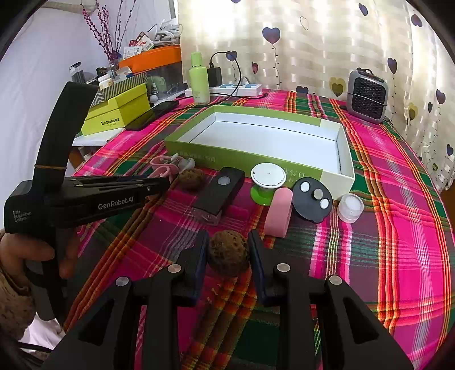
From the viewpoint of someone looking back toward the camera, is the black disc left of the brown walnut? yes
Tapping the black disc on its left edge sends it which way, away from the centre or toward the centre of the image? away from the centre
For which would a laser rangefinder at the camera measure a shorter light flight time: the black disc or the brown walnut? the brown walnut
